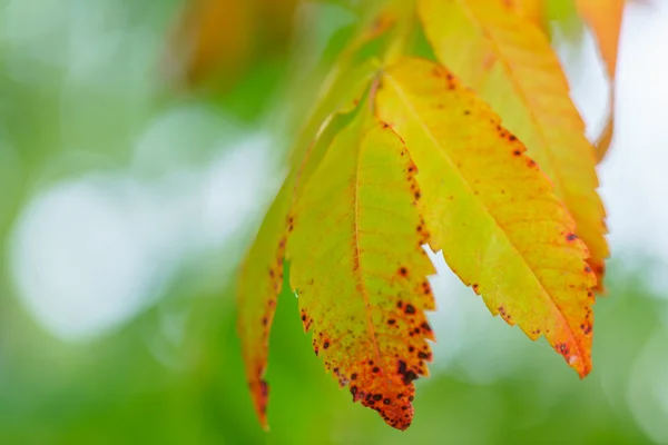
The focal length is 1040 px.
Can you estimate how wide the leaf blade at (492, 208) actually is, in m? 0.026
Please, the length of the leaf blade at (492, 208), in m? 0.070
